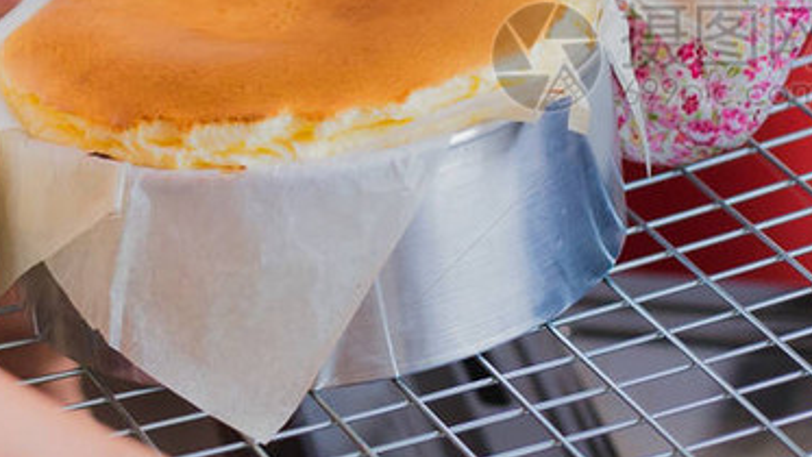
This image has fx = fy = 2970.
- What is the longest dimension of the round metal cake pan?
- 16.5 cm
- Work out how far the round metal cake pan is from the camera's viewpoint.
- 87.5 cm
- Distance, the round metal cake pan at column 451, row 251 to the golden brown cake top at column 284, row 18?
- 10.6 cm
